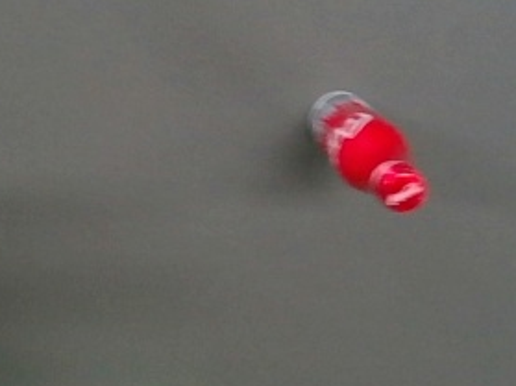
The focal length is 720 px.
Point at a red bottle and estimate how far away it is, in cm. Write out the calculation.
Pixel: (367, 148)
Edge pixels: (344, 177), (395, 126)
Apparent size = sqrt((395 - 344)**2 + (177 - 126)**2) = 72 px
Real size ~ 4.9 cm
Distance from the camera = focal length * real size / apparent size = 720 * 4.9 / 72 = 49.0 cm
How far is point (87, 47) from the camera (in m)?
0.565
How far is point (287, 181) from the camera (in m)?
0.609
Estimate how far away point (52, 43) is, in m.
0.563
